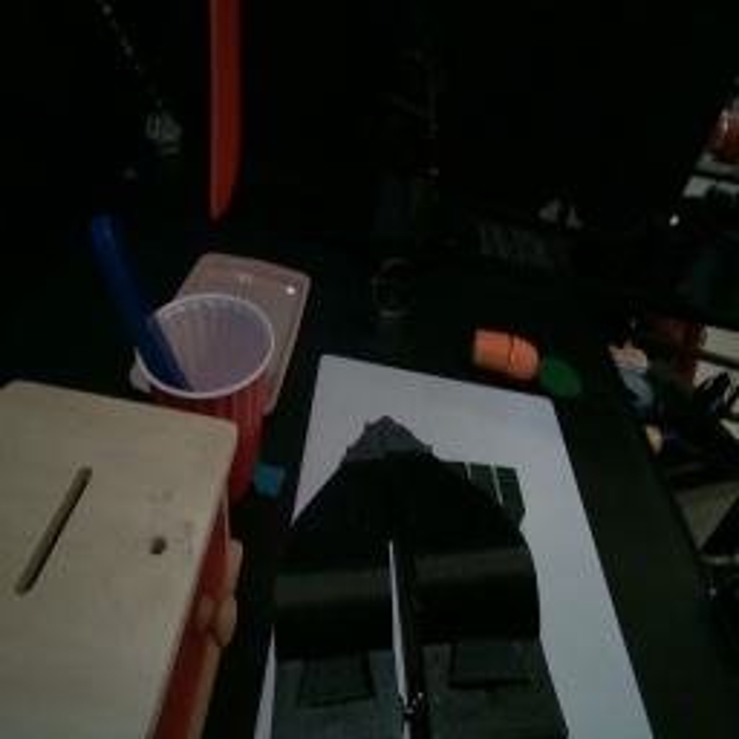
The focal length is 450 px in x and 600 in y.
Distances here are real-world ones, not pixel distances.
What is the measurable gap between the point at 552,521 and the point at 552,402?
140 mm

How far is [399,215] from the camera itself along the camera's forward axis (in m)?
0.644

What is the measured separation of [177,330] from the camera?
0.360 m

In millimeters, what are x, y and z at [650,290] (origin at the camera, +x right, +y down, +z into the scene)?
(492, -115, 773)

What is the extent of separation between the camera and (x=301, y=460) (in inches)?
16.46

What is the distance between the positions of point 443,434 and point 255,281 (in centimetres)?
29.9

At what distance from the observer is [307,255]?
649 mm

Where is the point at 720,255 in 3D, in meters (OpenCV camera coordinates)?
(0.534, -0.140, 0.672)

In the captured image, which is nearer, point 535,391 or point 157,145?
point 535,391

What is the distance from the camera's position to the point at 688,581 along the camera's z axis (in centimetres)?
39.7

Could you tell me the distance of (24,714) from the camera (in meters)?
0.170

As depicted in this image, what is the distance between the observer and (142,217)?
0.649 metres

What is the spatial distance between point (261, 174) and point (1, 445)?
0.628 meters

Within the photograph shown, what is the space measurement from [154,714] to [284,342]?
0.366 metres

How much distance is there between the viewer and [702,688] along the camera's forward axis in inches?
13.31

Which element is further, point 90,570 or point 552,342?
point 552,342

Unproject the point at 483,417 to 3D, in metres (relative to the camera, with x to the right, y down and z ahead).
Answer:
(0.125, 0.033, 0.491)

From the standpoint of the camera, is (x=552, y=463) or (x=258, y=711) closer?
(x=258, y=711)

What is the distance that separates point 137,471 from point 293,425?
0.206 metres

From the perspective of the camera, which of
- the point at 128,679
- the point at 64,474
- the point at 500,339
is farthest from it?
the point at 500,339

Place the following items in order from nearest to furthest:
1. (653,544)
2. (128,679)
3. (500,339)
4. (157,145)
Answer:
(128,679) → (653,544) → (500,339) → (157,145)

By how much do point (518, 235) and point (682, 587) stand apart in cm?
53.2

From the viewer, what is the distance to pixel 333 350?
52.5 cm
